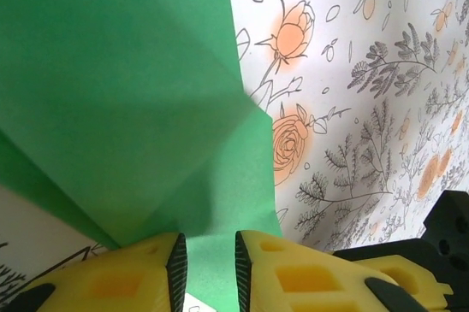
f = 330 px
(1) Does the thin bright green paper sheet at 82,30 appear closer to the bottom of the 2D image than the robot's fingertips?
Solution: no
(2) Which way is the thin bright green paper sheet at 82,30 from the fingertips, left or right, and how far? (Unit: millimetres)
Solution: left 24 millimetres
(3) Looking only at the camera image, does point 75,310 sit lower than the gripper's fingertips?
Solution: yes
